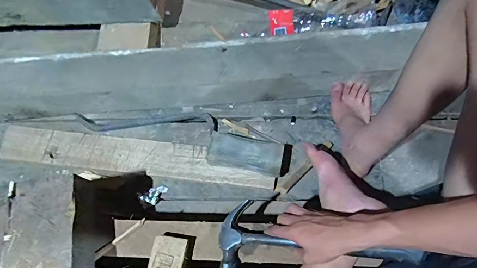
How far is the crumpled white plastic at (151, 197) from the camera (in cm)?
68.7
